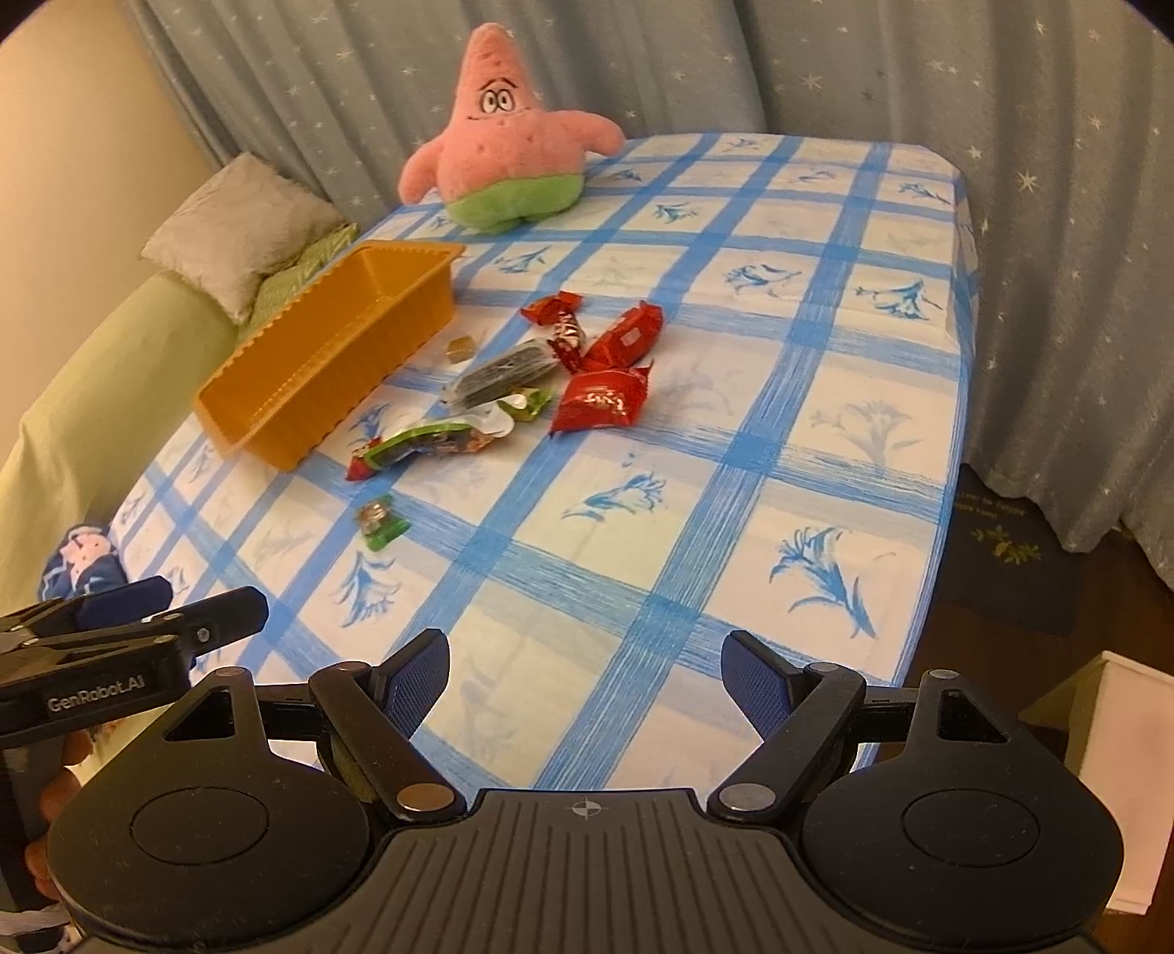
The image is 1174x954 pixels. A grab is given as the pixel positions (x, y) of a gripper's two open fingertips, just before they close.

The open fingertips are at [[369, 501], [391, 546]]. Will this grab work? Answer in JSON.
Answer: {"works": true}

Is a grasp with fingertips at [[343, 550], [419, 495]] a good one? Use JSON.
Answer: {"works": true}

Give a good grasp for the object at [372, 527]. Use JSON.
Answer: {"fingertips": [[354, 550], [404, 498]]}

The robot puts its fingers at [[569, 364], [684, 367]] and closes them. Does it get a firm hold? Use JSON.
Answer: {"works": false, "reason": "misses"}

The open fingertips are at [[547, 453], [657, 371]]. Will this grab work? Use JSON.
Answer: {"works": true}

